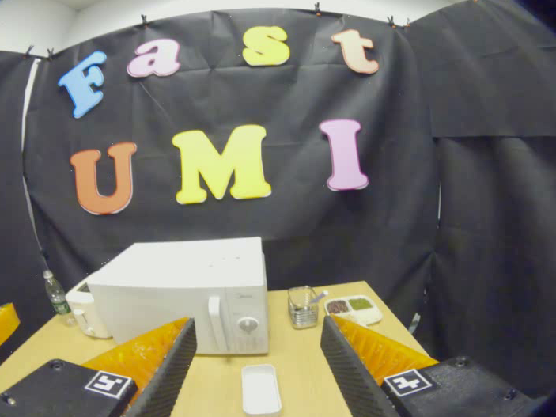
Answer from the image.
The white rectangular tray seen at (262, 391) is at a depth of 38.3 cm.
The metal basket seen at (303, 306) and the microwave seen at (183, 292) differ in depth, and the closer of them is the microwave.
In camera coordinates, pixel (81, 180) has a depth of 79.0 cm.
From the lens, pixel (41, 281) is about 60.5 cm away.
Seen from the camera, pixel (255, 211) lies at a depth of 95.7 cm.
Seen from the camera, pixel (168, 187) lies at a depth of 91.4 cm.
